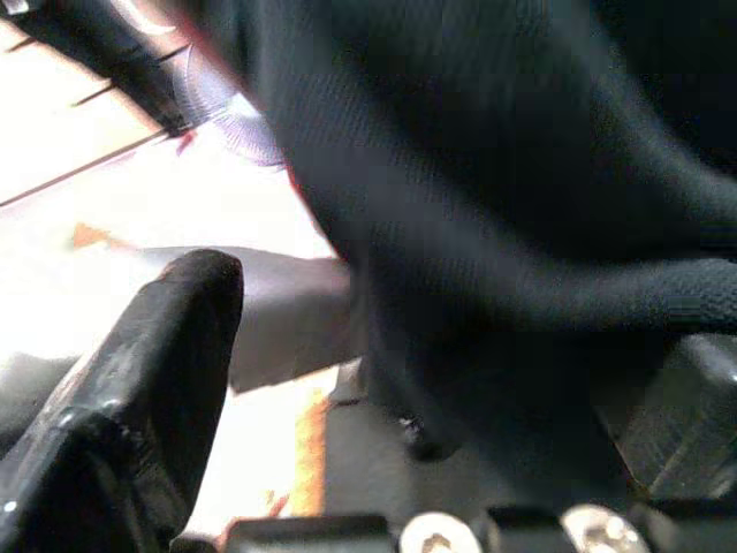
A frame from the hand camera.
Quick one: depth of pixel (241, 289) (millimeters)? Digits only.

99

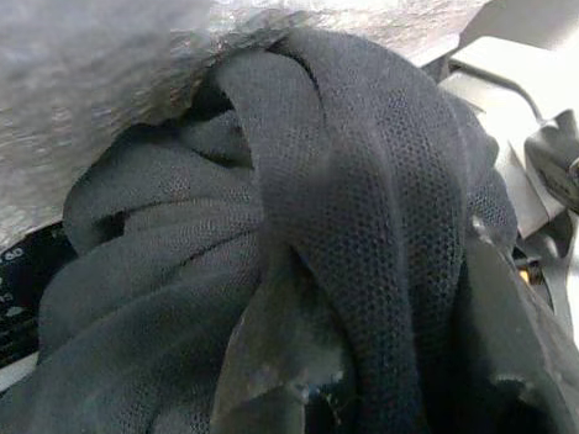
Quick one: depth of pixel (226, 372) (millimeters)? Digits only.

63

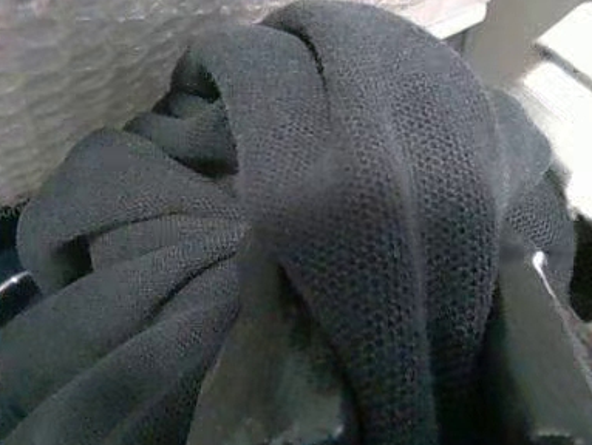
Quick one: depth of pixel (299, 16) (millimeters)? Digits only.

87

